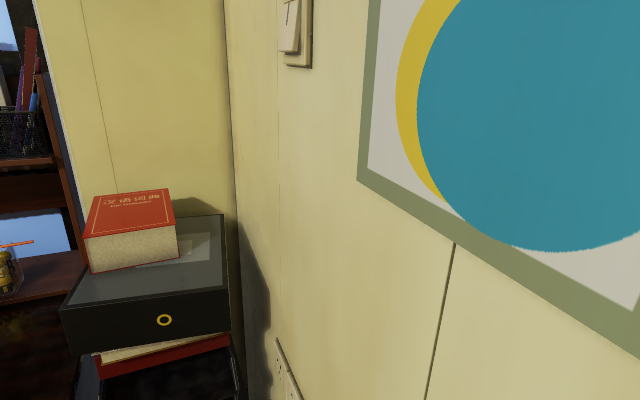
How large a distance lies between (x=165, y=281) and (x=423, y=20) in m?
0.616

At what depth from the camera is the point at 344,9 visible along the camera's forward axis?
0.338m

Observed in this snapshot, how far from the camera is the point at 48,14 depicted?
0.741 metres

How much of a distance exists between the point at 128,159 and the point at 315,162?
2.151 ft

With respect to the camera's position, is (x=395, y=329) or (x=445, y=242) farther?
(x=395, y=329)

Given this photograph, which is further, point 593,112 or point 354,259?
point 354,259

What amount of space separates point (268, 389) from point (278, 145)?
0.696 metres

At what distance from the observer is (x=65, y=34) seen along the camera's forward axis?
2.505 ft

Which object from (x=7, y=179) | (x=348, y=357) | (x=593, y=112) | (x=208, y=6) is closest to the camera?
(x=593, y=112)

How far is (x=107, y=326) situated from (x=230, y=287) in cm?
54.2

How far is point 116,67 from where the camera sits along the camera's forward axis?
2.691 feet

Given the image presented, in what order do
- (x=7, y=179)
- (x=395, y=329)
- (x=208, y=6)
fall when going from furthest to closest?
(x=7, y=179)
(x=208, y=6)
(x=395, y=329)

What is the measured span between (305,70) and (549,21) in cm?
31.8

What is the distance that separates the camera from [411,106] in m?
0.258

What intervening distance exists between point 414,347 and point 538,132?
20.3 cm

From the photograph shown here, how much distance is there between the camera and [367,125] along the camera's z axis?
0.317m

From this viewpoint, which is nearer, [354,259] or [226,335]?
[354,259]

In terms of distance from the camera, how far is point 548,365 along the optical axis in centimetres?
18.8

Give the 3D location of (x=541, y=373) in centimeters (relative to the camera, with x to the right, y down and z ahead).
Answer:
(12.0, 9.4, 19.2)

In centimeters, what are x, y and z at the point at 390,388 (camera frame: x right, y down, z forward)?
(6.8, 18.3, 34.6)

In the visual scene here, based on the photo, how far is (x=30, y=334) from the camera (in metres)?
0.802

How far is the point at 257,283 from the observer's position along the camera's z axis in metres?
0.907

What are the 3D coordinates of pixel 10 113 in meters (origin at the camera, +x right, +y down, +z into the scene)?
(-0.661, -0.185, 0.762)
